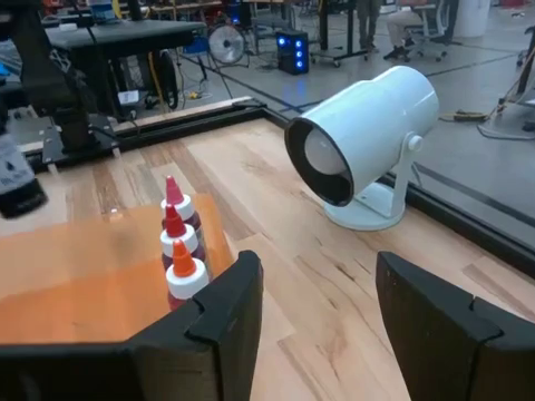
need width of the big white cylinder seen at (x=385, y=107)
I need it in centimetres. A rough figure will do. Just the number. 9
